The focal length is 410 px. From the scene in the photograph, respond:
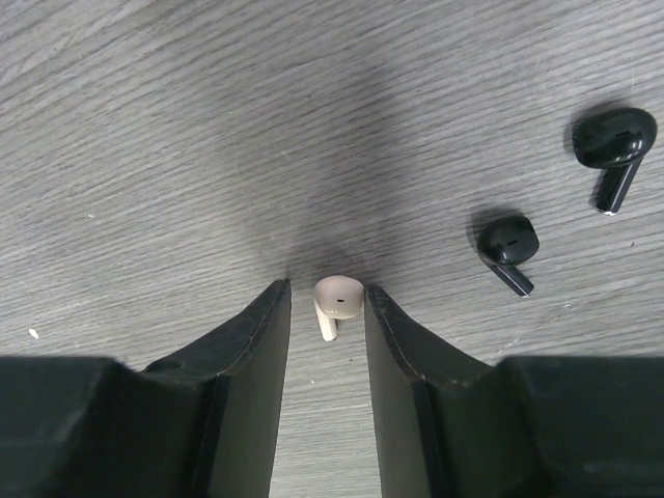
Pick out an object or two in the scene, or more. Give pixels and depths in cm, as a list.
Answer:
- table [156, 126]: 13.1 cm
- loose cream earbud [339, 300]: 14.7 cm

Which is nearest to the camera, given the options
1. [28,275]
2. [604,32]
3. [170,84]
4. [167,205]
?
[604,32]

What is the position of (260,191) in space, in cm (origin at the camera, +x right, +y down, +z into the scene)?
(-2.4, -1.9, 13.6)

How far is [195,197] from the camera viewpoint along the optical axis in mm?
141

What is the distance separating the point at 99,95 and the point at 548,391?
0.479 feet

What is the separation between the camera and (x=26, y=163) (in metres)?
0.145

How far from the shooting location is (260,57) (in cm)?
11.6

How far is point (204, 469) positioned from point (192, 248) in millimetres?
102

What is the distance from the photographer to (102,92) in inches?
5.03

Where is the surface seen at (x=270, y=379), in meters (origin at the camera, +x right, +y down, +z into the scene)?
(-0.016, 0.034, 0.105)

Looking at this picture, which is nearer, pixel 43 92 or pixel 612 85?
pixel 612 85

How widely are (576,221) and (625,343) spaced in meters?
0.055

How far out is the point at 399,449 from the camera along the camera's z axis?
7.2cm

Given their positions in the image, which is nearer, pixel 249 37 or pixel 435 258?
pixel 249 37

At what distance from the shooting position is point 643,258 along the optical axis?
12.8cm

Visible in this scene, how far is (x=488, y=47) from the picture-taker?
10.6cm

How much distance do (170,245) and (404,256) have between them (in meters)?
0.087

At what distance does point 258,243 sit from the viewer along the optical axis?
5.77 inches
